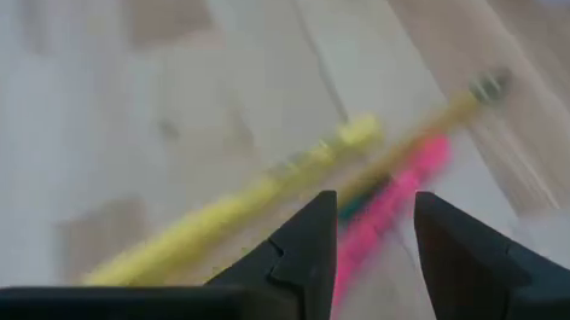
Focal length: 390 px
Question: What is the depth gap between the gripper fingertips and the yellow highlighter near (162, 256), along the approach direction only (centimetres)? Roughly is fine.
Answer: 3 centimetres.

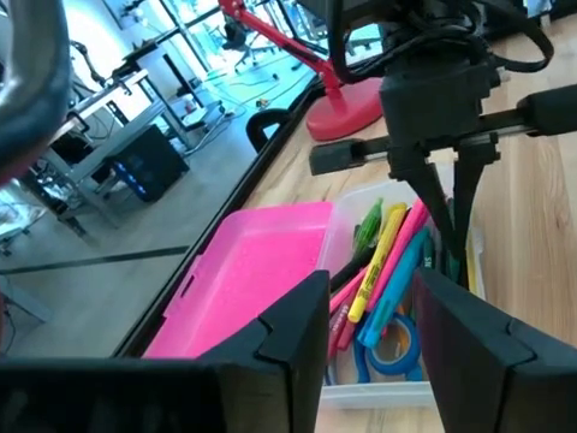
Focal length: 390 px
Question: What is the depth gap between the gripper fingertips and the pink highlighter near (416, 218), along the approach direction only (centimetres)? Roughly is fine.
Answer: 22 centimetres.

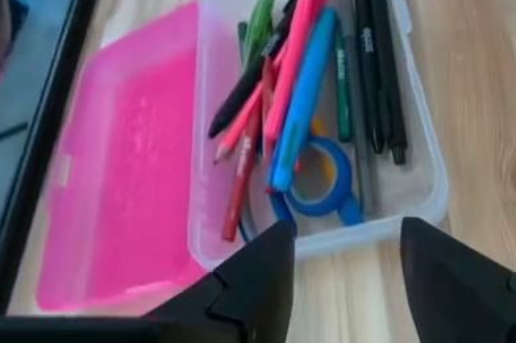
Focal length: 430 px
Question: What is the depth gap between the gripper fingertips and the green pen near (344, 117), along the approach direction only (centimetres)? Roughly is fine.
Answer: 14 centimetres.

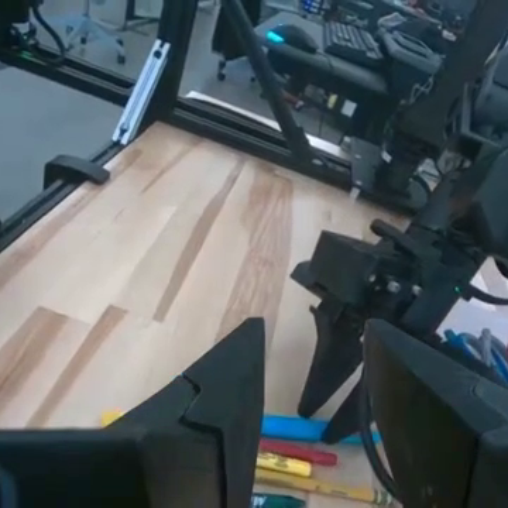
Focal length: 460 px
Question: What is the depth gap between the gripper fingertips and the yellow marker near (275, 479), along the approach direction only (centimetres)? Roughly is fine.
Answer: 12 centimetres.

